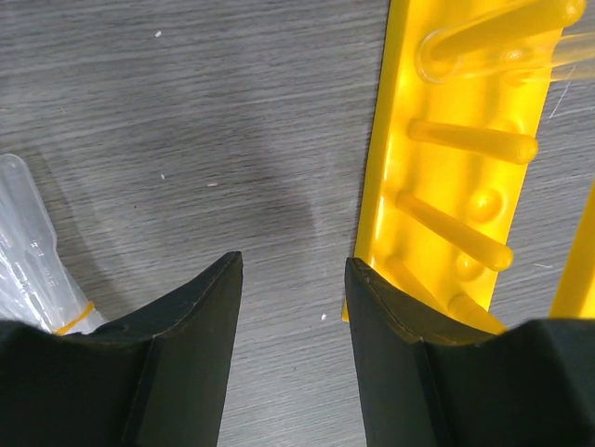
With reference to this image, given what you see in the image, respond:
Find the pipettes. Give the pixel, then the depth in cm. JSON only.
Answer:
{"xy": [28, 252], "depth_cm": 13.8}

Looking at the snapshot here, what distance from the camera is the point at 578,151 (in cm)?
19.1

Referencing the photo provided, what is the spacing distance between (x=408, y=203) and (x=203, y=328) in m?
0.101

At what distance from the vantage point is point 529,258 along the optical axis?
0.677 feet

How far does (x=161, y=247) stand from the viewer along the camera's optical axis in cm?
17.1

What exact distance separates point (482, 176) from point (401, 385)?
5.09 inches

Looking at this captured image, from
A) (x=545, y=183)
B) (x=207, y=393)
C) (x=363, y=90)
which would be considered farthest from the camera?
(x=545, y=183)

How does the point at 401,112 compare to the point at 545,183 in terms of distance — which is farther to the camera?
the point at 545,183

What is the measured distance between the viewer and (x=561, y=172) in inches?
7.59

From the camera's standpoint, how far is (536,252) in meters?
0.206

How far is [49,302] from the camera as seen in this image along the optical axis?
5.59 inches

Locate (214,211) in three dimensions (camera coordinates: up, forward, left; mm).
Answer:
(5, 170, 40)

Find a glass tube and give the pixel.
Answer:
(484,47)

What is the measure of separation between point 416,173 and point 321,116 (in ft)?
0.163

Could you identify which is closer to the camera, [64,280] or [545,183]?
[64,280]

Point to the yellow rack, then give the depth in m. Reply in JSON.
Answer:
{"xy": [446, 187], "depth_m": 0.167}

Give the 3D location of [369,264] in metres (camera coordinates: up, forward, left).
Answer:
(-0.020, 0.175, -0.034)

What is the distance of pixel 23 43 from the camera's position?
14.0cm

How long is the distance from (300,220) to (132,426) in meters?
0.125

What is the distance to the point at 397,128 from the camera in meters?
0.157
